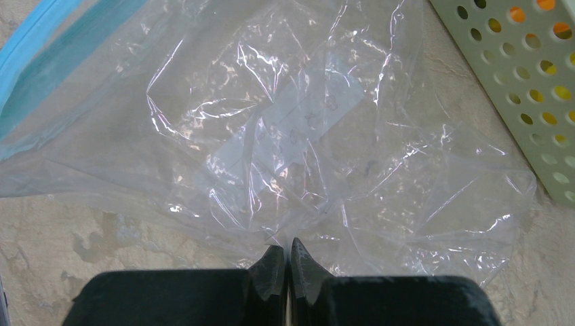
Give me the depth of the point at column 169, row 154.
0.192 m
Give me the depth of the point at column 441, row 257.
0.209 m
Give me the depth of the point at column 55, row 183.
0.192 m
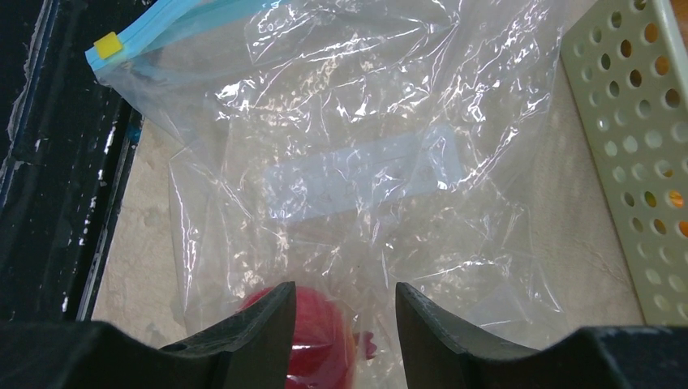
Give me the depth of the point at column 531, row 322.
0.218 m
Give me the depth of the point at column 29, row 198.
0.232 m
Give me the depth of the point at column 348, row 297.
0.224 m
